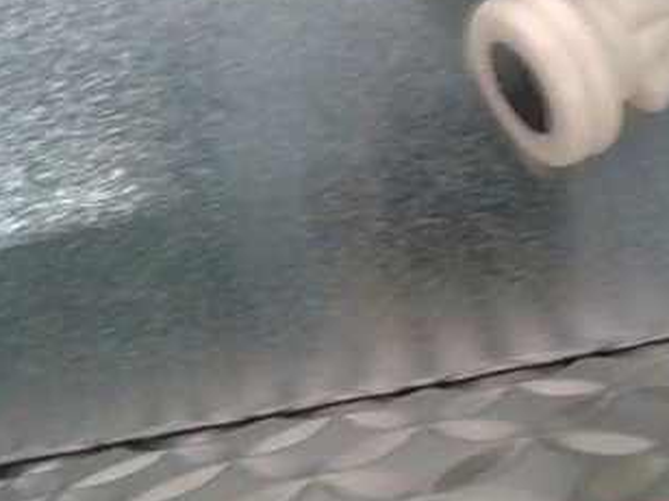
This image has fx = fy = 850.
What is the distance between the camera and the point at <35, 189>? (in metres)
0.098 m
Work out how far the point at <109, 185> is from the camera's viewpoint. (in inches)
3.8 in
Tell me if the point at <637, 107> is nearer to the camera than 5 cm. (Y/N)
N
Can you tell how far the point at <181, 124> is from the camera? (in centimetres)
9.7 cm
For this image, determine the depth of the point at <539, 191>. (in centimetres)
8.9 cm
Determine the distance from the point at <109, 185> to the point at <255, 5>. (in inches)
1.0 in
